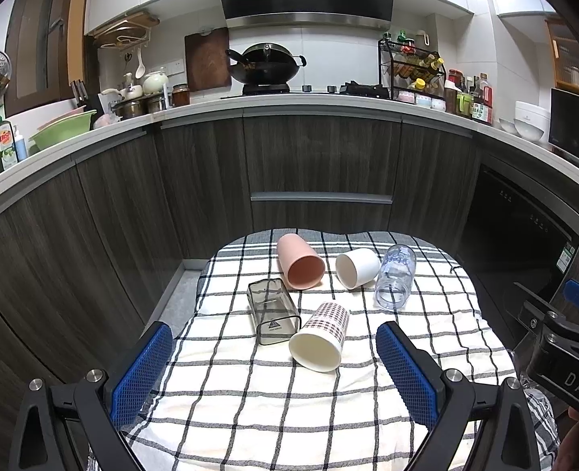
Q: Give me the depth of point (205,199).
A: 101.4 cm.
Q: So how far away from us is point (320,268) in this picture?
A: 45.2 cm.
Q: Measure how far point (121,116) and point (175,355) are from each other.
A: 133.4 cm.
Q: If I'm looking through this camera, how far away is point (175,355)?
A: 32.0 cm.
